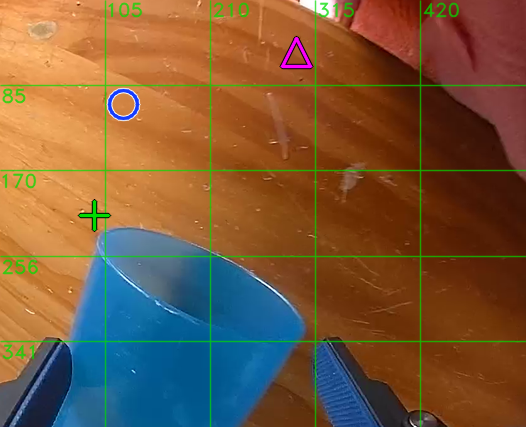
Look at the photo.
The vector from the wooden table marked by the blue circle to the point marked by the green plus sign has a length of 0.05 metres.
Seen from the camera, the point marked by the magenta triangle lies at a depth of 0.14 metres.
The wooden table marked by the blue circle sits 0.15 metres from the camera.
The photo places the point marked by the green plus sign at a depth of 0.15 metres.
